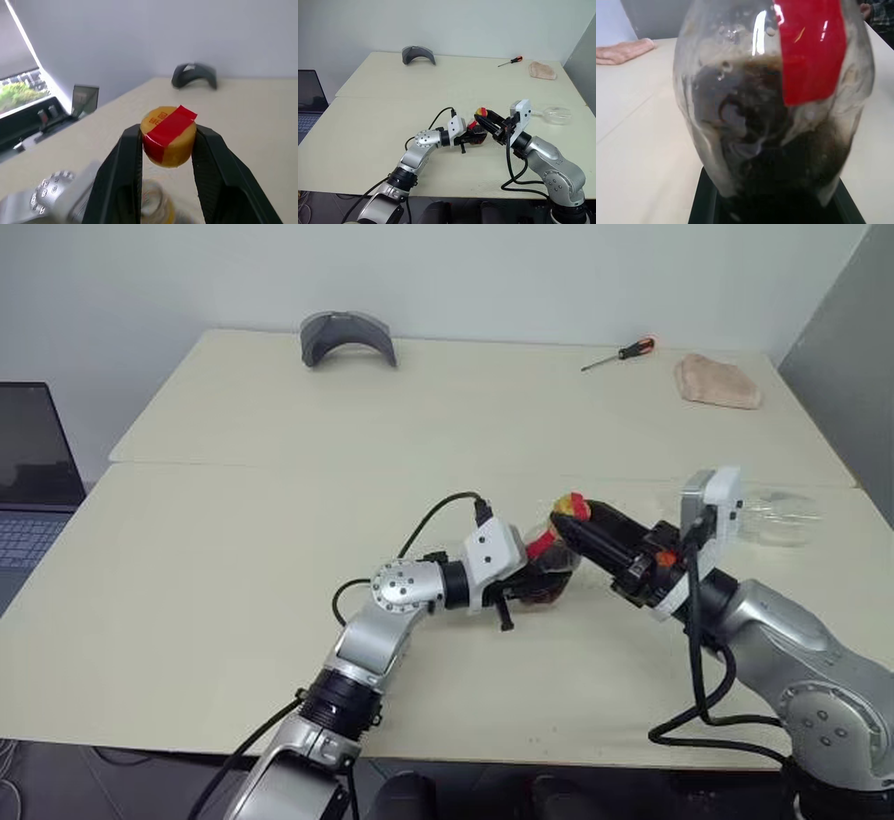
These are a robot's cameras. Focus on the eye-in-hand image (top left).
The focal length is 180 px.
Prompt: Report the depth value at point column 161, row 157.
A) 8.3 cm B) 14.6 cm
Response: A

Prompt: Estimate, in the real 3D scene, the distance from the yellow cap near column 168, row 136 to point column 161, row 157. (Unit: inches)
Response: 0.4 in

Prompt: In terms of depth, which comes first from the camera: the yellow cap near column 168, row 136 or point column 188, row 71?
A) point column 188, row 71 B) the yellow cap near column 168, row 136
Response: B

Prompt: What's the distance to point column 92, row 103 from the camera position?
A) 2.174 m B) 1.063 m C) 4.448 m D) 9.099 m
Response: B

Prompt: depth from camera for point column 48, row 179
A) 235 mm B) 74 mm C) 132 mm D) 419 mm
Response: A

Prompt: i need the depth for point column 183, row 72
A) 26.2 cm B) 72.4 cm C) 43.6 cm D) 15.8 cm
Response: B

